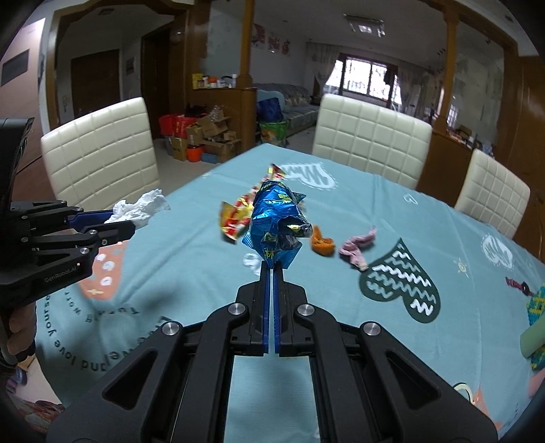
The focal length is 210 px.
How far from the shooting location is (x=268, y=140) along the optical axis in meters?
2.614

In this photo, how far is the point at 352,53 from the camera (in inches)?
157.25

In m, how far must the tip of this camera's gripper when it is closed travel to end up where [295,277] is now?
0.148

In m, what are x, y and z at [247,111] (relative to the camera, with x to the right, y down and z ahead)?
(-0.277, -1.192, 2.130)

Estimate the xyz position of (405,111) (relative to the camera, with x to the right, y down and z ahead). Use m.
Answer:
(3.453, -2.764, 4.104)

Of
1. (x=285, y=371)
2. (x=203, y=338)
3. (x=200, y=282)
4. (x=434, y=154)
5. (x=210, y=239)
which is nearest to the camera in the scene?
(x=203, y=338)

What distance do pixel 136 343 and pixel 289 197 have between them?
22.2 centimetres

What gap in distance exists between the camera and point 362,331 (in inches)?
2.54

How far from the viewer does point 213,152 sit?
90.80 inches

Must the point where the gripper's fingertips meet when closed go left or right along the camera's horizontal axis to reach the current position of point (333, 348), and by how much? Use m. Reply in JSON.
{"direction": "right", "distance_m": 0.019}

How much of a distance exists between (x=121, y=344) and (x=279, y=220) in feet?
0.751

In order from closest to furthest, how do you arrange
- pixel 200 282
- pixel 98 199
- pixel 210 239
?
1. pixel 200 282
2. pixel 210 239
3. pixel 98 199

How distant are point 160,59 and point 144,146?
3337 millimetres

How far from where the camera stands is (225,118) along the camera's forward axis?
2.133m

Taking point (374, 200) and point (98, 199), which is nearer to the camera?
point (374, 200)

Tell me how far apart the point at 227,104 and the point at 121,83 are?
2.778 m

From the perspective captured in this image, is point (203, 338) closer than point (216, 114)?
Yes

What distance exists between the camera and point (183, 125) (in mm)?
2168

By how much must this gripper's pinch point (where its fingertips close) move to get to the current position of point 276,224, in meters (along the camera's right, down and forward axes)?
(0.001, -0.033, -0.018)

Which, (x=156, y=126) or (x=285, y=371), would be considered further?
(x=156, y=126)

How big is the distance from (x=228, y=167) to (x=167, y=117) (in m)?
2.406

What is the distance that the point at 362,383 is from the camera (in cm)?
5.0

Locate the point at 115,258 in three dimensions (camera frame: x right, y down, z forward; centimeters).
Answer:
(-24.2, 6.2, 25.5)

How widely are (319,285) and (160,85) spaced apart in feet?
12.863

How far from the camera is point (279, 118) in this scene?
2.636 metres

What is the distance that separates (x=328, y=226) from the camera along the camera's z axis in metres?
0.358

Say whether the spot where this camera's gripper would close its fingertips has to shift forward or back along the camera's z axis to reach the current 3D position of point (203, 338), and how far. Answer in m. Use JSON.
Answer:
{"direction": "back", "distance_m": 0.068}
